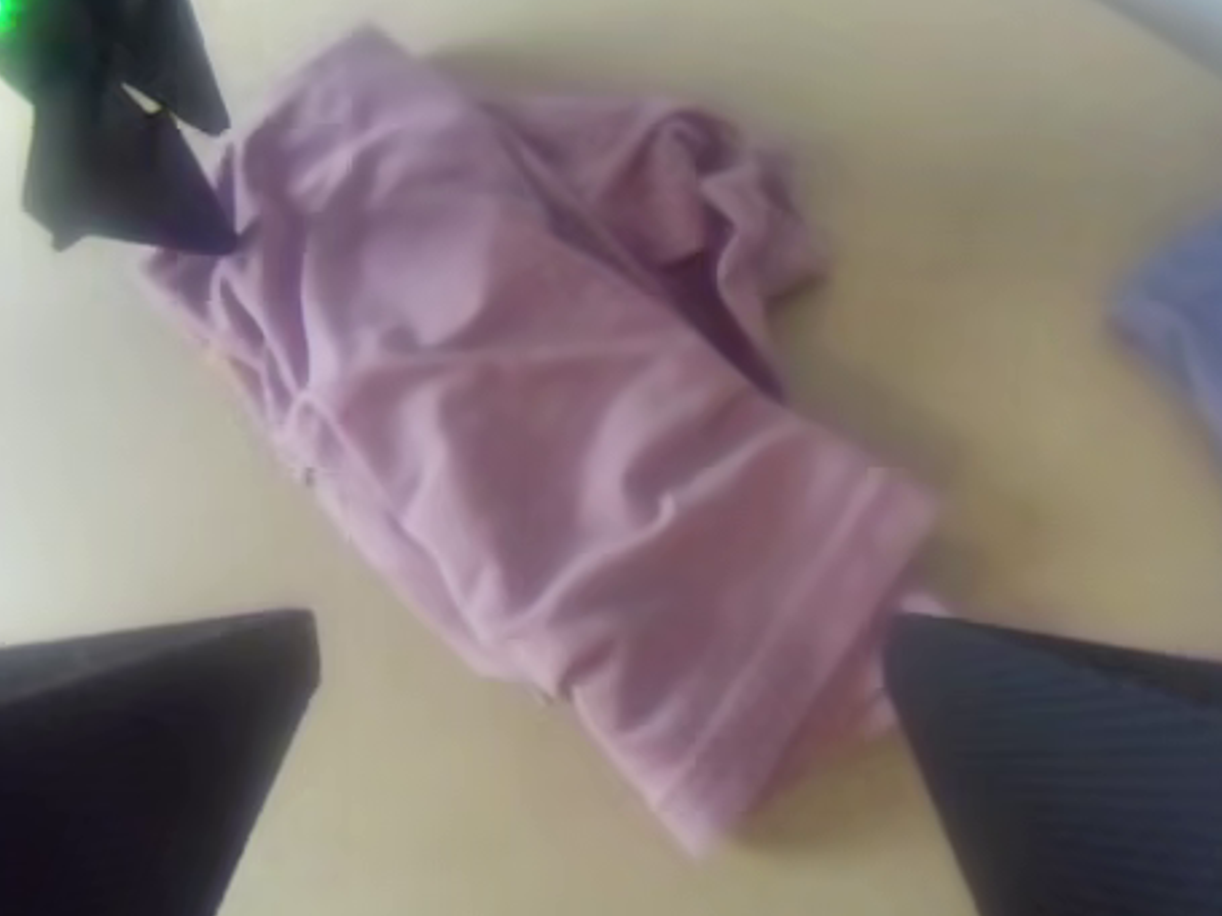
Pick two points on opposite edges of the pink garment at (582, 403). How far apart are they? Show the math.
Physical span ≈ 18.2 cm
Edge pixels: (377, 568), (802, 228)
Span in the image = √((802 − 377)² + (568 − 228)²) = 544 px
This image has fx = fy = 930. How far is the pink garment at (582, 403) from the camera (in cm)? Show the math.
Distance from the camera = focal length × physical span / span in the image = 930 × 18.2 / 544 = 31.1 cm
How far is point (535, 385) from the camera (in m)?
0.279
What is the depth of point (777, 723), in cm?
25.6
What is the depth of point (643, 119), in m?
0.304
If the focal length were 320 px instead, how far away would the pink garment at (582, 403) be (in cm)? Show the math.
Distance from the camera = focal length × physical span / span in the image = 320 × 18.2 / 544 = 10.7 cm
